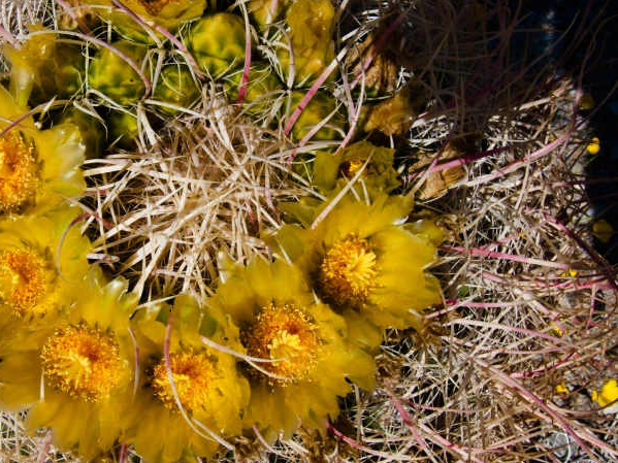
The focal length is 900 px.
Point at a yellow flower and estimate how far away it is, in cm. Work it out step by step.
Pixel: (287, 345)
Opposite edges: (223, 253), (324, 430)
Span in the image = √((324 - 223)² + (430 - 253)²) = 204 px
True span ≈ 5.3 cm
Depth = focal length × true span / span in the image = 900 × 5.3 / 204 = 23.4 cm
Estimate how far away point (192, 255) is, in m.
0.237
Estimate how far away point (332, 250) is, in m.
0.239
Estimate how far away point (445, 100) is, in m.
0.268
